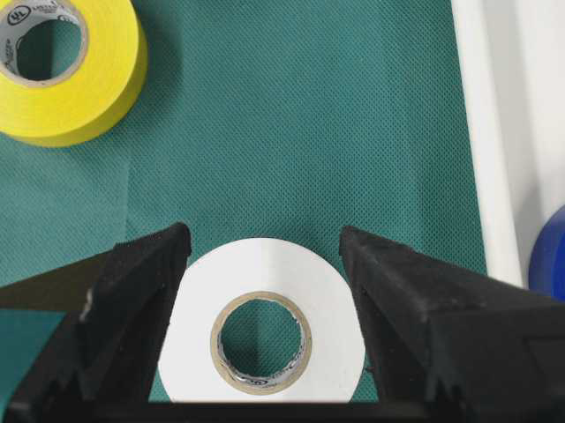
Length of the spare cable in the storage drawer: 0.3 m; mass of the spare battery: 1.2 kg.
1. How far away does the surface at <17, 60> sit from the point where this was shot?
23.3 centimeters.
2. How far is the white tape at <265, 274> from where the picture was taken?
21.2 centimeters.
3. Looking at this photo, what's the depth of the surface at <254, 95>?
23.6 centimeters.
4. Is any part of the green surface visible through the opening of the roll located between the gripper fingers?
Yes, it is visible.
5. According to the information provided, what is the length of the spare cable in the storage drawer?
0.3 m
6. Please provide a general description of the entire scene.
Two rolls of tape, one yellow and one white, rest on a green, textured surface. Two dark gripper fingers extend from the bottom of the view on either side of the white roll. At the right, there is a white edge or border with part of a blue object beside it.
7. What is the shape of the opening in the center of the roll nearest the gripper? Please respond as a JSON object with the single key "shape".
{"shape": "circle"}
